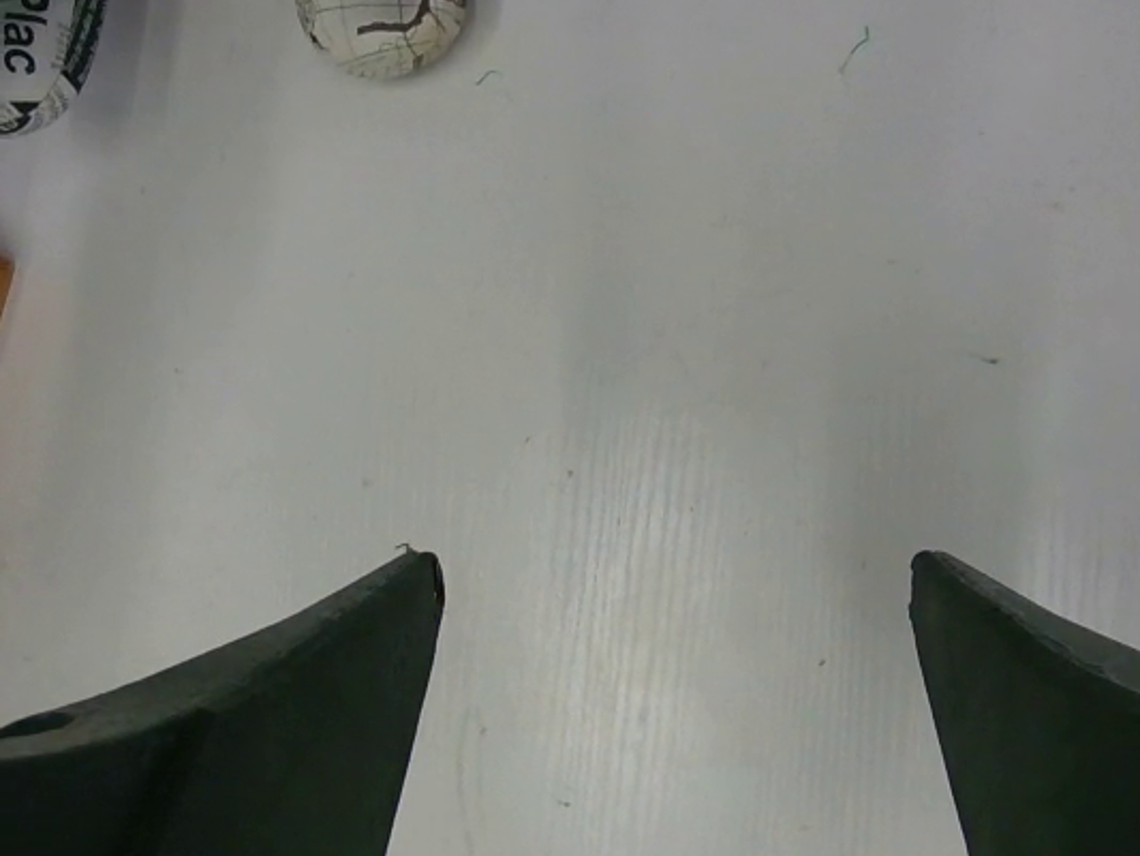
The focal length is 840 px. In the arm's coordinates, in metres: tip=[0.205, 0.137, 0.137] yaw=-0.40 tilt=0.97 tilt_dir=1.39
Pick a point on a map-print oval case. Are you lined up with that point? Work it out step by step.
Map-print oval case: at (379, 5)
Where the gripper would land, going straight down: (793, 542)
Gap right in the image ≈ -0.136 m
Gap up in the image ≈ 0.185 m
Image right, in the arm's axes = (cos(yaw), sin(yaw)) = (cos(-0.40), sin(-0.40)) = (0.921, -0.389)
Image up, in the arm's axes = (-sin(yaw), cos(yaw)) = (0.389, 0.921)
Move = gap right × image right + gap up × image up = -0.136 × (0.921, -0.389) + 0.185 × (0.389, 0.921) = (-0.053, 0.223) m
Goal = tip + move = (0.205, 0.137) + (-0.053, 0.223) = (0.152, 0.360) m
Distance to move = √((-0.053)² + 0.223²) = 0.229 m
Lined up (within 0.02 m)? 0.229 ≥ 0.02, so no
